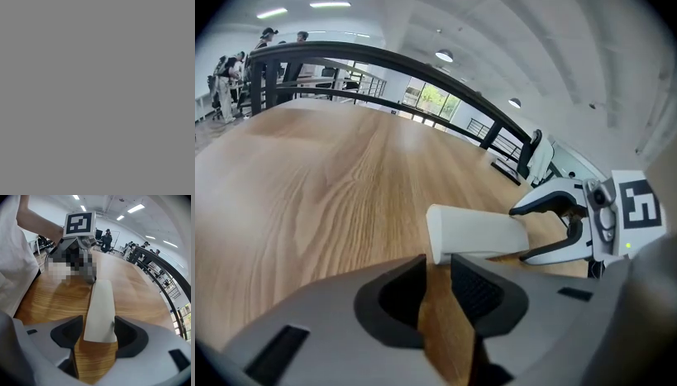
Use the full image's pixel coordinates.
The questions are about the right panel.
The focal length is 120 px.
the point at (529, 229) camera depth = 236 millimeters
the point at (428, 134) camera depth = 424 millimeters
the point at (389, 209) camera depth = 141 millimeters
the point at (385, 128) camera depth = 319 millimeters
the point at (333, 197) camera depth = 118 millimeters
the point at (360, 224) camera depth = 113 millimeters
